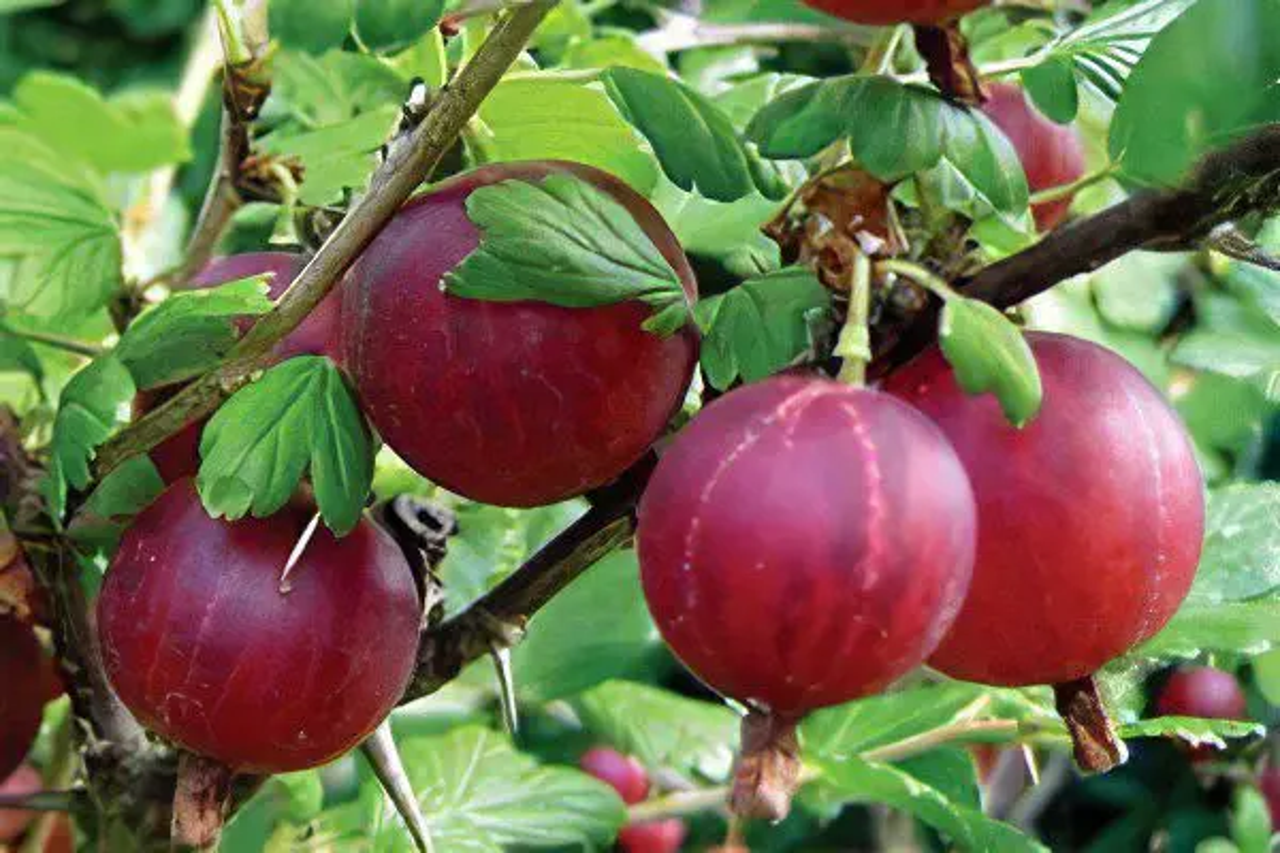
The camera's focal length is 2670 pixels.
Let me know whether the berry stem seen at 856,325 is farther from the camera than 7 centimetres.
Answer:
Yep
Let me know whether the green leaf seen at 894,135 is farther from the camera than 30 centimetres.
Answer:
Nope
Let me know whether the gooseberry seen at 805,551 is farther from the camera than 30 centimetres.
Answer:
Nope
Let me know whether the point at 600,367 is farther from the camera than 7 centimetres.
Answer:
Yep
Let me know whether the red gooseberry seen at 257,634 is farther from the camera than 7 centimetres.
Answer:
Yep
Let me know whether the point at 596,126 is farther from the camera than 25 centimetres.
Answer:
Nope
